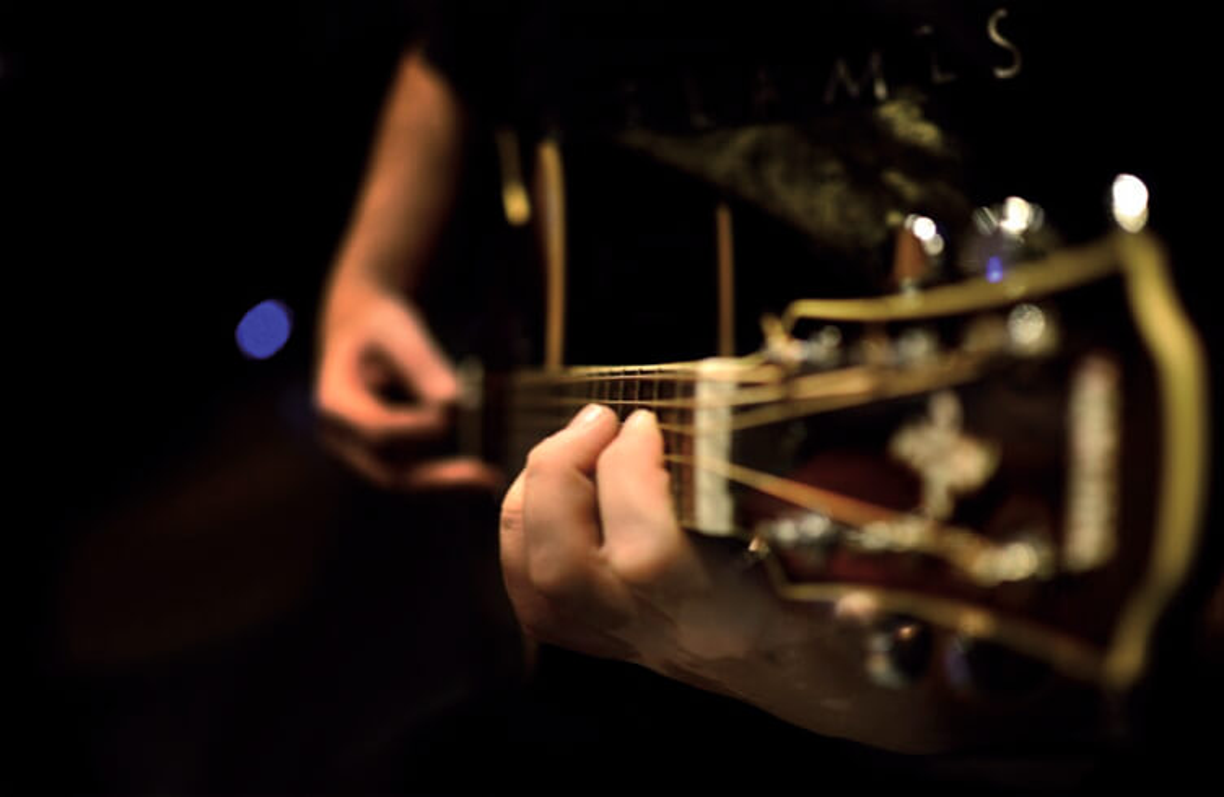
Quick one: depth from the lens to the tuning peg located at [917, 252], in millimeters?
It's about 366 mm away.
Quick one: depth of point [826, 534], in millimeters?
It's about 360 mm away.
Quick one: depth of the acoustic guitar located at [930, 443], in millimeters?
It's about 339 mm away.
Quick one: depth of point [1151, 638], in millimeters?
It's about 303 mm away.
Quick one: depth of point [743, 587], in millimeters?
It's about 385 mm away.
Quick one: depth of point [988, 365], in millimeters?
It's about 328 mm away.
